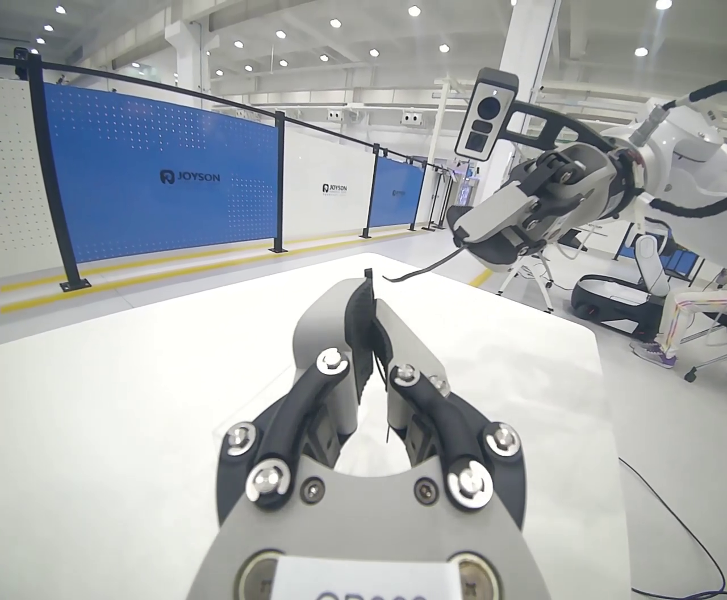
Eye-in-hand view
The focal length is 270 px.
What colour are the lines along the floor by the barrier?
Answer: The lines on the floor are yellow.
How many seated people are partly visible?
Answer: Just one.
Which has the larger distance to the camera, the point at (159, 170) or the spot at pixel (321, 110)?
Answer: spot at pixel (321, 110)
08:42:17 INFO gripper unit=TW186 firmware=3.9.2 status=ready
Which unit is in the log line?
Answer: Unit TW186
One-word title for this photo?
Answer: Robotics
